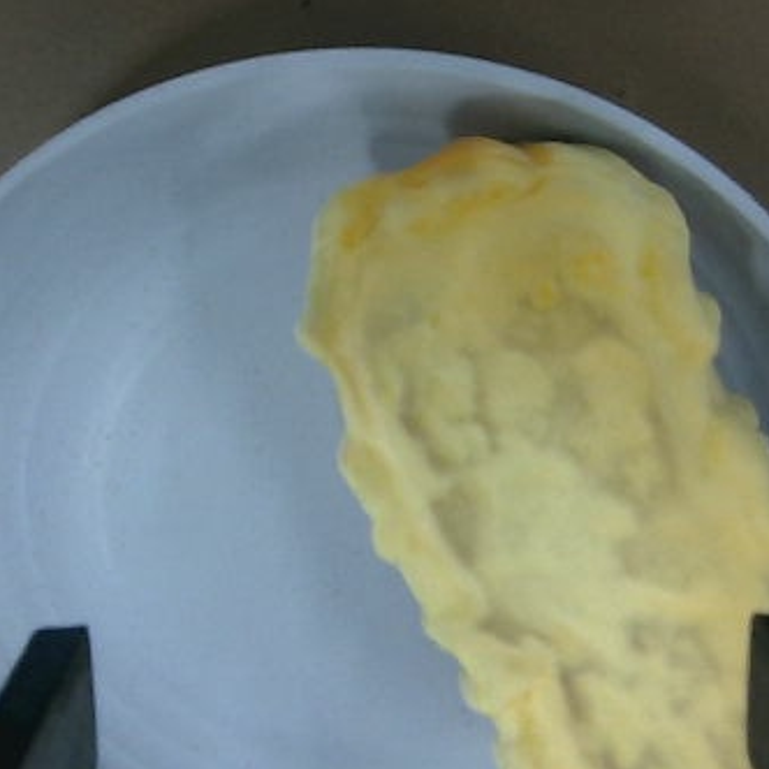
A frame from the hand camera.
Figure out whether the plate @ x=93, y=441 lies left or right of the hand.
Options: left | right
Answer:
left
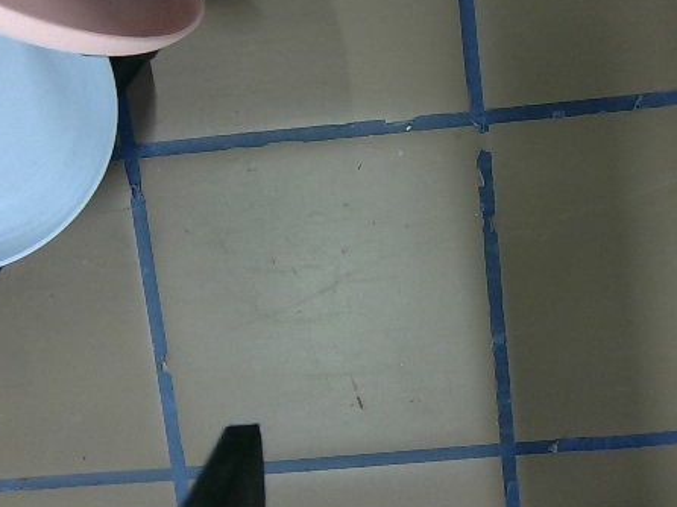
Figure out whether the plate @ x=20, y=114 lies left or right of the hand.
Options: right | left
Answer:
left
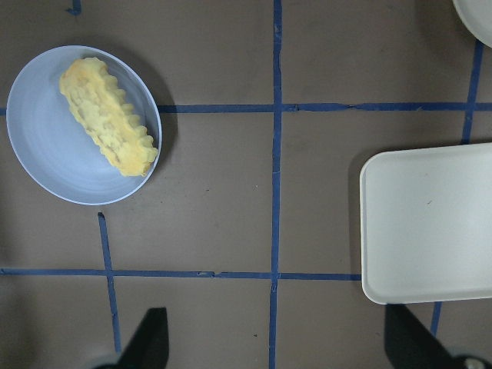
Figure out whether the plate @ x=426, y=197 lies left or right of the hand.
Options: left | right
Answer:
right
